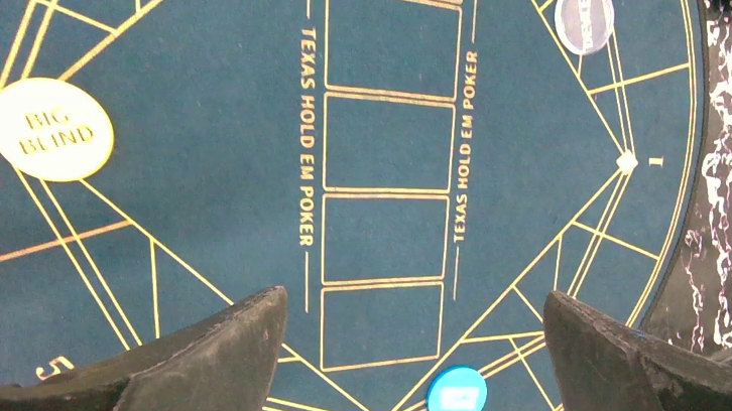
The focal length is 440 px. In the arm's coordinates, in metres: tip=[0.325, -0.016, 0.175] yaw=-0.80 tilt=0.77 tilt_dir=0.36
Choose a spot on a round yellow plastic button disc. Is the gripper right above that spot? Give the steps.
Round yellow plastic button disc: at (57, 136)
Spot straight below the gripper: (331, 233)
Gap right in the picture ≈ -0.140 m
Gap up in the picture ≈ 0.058 m
Picture right, in the arm's axes = (cos(yaw), sin(yaw)) = (cos(-0.80), sin(-0.80)) = (0.697, -0.717)
Picture up, in the arm's axes = (-sin(yaw), cos(yaw)) = (0.717, 0.697)
Move = gap right · picture right + gap up · picture up = -0.140 · (0.697, -0.717) + 0.058 · (0.717, 0.697) = (-0.056, 0.141) m
New position = tip + move = (0.325, -0.016) + (-0.056, 0.141) = (0.269, 0.125) m
Length of the move = √((-0.056)² + 0.141²) = 0.152 m
Lined up (within 0.02 m)? 0.152 ≥ 0.02, so no
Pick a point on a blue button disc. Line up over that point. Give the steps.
Blue button disc: at (458, 387)
Spot straight below the gripper: (331, 233)
Gap right in the picture ≈ 0.094 m
Gap up in the picture ≈ -0.126 m
Picture right, in the arm's axes = (cos(yaw), sin(yaw)) = (cos(-0.80), sin(-0.80)) = (0.697, -0.717)
Picture up, in the arm's axes = (-sin(yaw), cos(yaw)) = (0.717, 0.697)
Move = gap right · picture right + gap up · picture up = 0.094 · (0.697, -0.717) + (-0.126) · (0.717, 0.697) = (-0.025, -0.155) m
New position = tip + move = (0.325, -0.016) + (-0.025, -0.155) = (0.300, -0.171) m
Length of the move = √((-0.025)² + (-0.155)²) = 0.157 m
Lined up before the move (within 0.02 m)? 0.157 ≥ 0.02, so no
